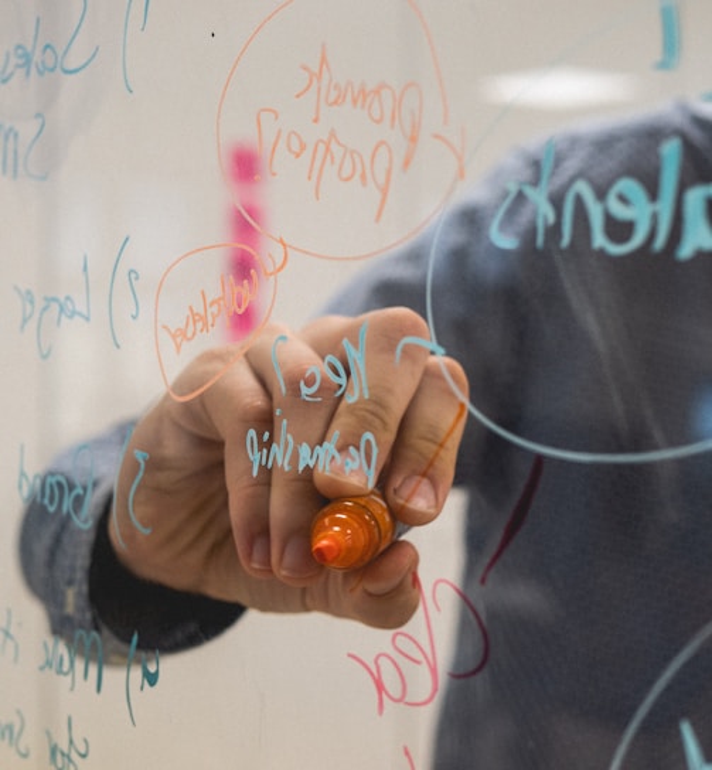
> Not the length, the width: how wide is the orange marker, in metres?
0.017
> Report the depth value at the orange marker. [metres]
0.368
